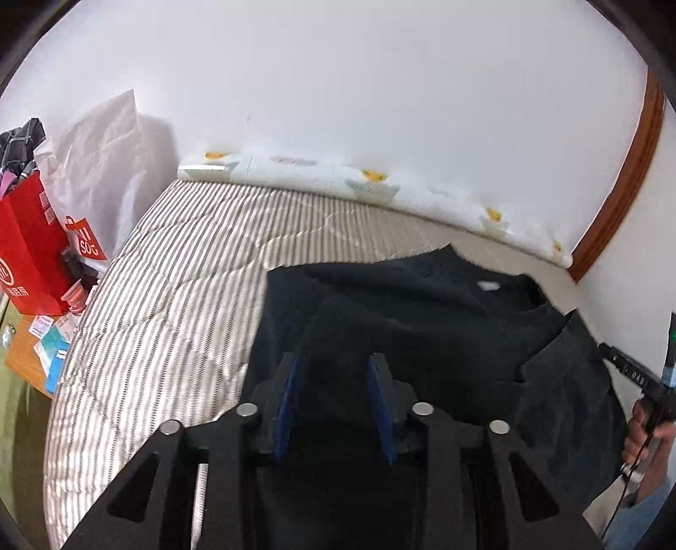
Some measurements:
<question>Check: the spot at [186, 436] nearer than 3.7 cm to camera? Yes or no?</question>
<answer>No</answer>
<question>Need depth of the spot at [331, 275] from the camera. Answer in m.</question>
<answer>0.229 m</answer>
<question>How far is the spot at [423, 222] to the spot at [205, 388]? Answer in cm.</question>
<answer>37.6 cm</answer>
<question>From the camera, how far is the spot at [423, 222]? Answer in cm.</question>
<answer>39.4 cm</answer>
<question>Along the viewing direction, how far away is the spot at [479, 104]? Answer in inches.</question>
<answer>10.8 in</answer>
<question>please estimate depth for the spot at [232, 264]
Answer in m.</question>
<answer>0.253 m</answer>
